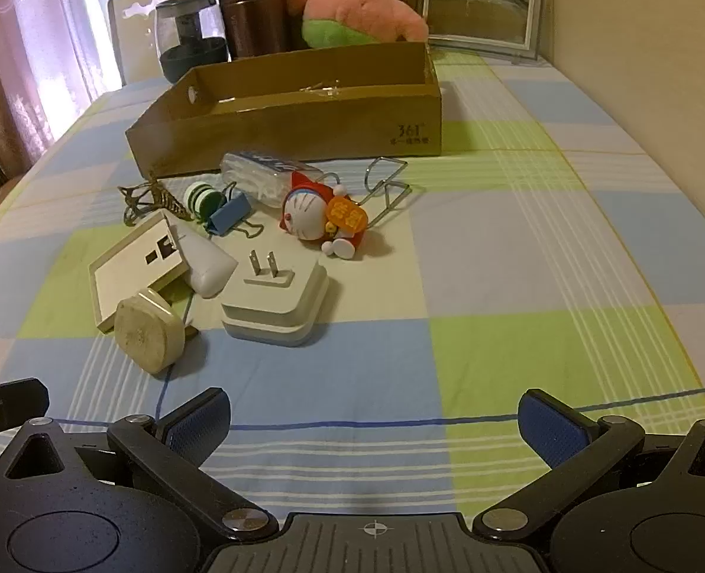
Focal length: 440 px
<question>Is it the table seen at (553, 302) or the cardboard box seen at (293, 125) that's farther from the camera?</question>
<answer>The cardboard box is further.</answer>
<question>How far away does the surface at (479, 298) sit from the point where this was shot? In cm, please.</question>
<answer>That's 29.2 cm.</answer>
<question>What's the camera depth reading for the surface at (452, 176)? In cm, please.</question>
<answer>About 40.1 cm from the camera.</answer>
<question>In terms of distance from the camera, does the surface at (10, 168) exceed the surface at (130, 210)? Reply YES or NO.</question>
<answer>YES</answer>
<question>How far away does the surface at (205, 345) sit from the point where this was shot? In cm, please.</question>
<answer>Depth: 28.9 cm.</answer>
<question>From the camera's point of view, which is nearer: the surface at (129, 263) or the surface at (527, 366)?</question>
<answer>Going with the surface at (527, 366).</answer>
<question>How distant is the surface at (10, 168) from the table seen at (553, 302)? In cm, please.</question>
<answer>Best guess: 243.6 cm.</answer>
